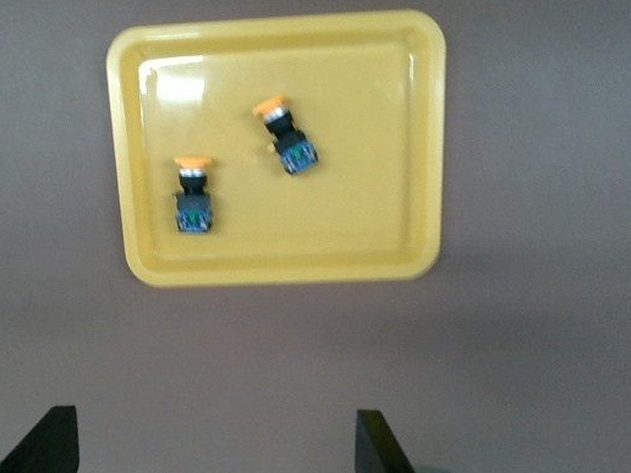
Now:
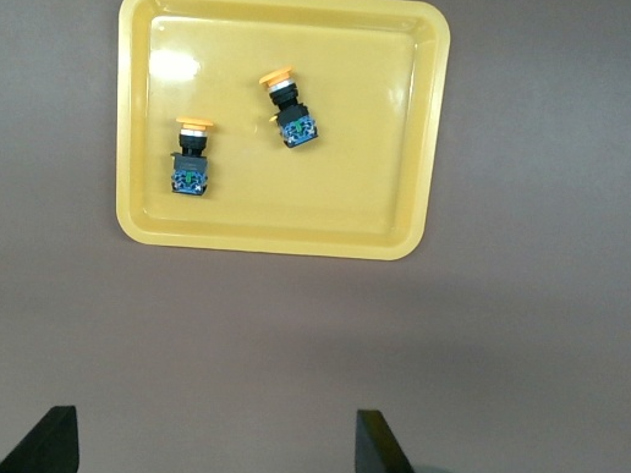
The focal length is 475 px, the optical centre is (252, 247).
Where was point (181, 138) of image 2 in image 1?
[181, 178]
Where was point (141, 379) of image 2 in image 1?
[169, 417]
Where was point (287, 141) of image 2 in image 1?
[288, 168]
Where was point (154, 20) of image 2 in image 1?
[142, 65]
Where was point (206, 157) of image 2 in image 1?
[208, 192]
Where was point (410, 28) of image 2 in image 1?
[402, 38]
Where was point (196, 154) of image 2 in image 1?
[198, 192]
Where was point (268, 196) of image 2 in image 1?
[275, 224]
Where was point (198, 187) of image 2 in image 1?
[203, 224]
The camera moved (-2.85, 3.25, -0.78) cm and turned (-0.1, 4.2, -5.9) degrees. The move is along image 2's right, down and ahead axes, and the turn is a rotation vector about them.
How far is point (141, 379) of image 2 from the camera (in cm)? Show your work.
Same point in image 1: (169, 417)
Lens distortion: small
Without the rotation = (169, 417) rotated by (0.1, -4.2, 5.9) degrees = (115, 408)
Disparity in y = 408 − 379 = 29 px
Pixels from centre = 408 − 247 = 161 px
Depth = (focal length × move down − pixels from centre × move ahead) ÷ disparity = (475 × 3.25 − 161 × (-0.78)) ÷ 29 = (1543.75 − (-125.58)) ÷ 29 = 1669.33 ÷ 29 = 57.6 cm
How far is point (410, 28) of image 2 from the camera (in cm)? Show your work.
Same point in image 1: (402, 38)
Lens distortion: small
Without the rotation = (402, 38) rotated by (0.1, -4.2, 5.9) degrees = (385, 56)
Disparity in y = 56 − 28 = 28 px
Pixels from centre = 56 − 247 = -191 px
Depth = (focal length × move down − pixels from centre × move ahead) ÷ disparity = (475 × 3.25 − (-191) × (-0.78)) ÷ 28 = (1543.75 − 148.98) ÷ 28 = 1394.77 ÷ 28 = 49.8 cm
